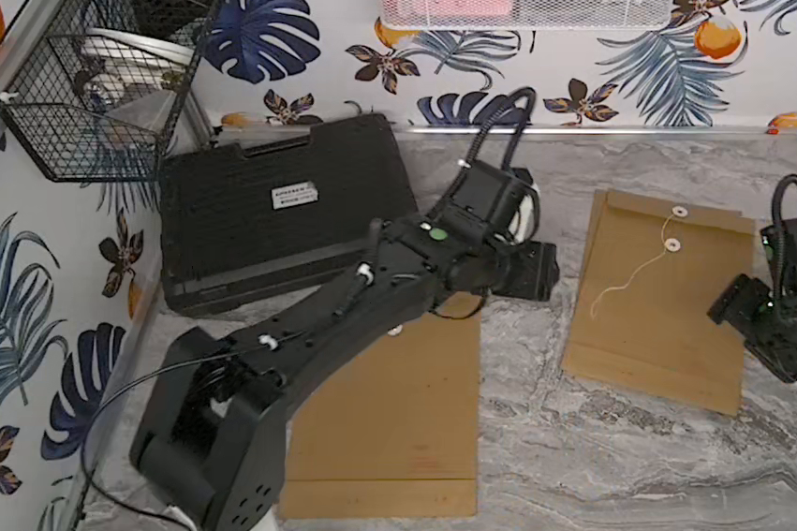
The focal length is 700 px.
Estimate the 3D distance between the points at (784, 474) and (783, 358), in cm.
17.7
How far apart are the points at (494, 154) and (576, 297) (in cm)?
31.7
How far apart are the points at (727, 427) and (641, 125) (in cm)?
57.0
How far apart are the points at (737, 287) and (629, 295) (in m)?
0.212
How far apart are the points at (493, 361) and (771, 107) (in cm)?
69.6
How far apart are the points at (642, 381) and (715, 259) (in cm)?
23.8
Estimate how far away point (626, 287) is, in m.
1.032
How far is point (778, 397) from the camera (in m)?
0.934
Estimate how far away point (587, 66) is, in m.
1.180
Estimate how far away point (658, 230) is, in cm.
109.2
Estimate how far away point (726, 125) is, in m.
1.288
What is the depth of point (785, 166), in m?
1.200
